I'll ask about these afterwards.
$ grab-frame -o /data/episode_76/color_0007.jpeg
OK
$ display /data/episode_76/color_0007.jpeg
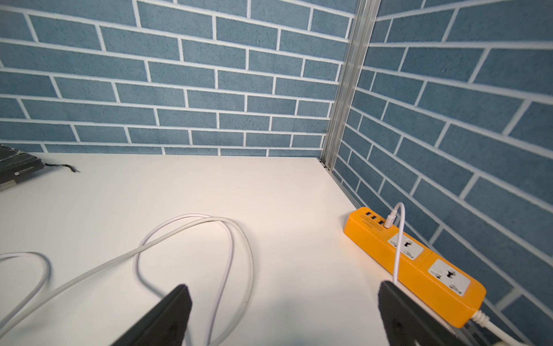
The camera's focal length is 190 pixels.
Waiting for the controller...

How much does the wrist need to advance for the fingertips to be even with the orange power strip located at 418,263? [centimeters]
10.7 cm
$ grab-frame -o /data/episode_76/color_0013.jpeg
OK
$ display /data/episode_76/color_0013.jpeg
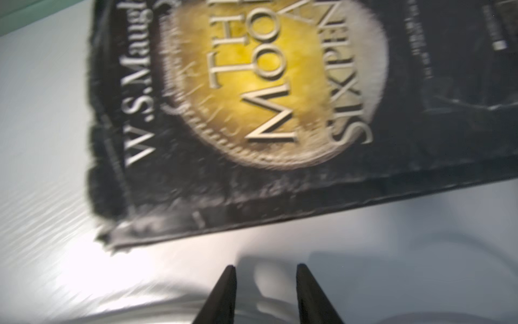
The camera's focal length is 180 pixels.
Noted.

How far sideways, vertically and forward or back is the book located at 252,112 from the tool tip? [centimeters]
0.5 cm left, 7.0 cm up and 3.2 cm forward
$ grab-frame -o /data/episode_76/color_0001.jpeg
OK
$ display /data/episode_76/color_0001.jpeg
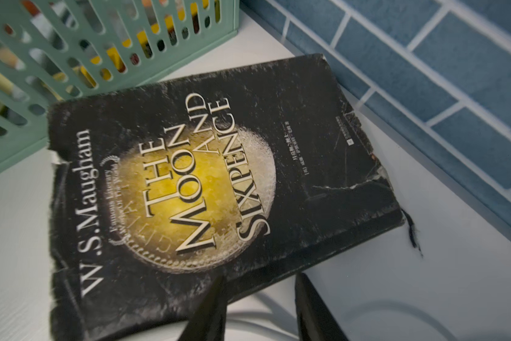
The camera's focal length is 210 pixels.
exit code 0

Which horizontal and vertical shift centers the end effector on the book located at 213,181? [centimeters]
3.0 cm left and 1.4 cm up
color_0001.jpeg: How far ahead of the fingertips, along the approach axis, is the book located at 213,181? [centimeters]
6.0 cm
